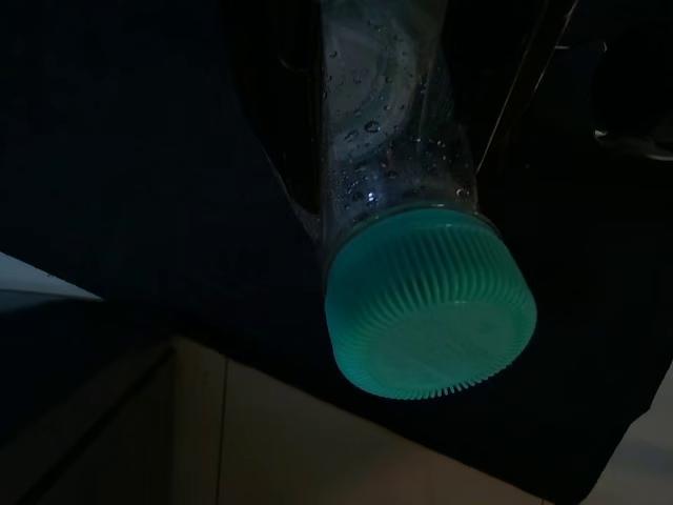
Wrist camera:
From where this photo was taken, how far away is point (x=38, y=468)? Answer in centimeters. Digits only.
36.5
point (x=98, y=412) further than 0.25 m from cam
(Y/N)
Y.
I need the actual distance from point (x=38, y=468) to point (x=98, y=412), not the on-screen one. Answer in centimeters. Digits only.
11.0
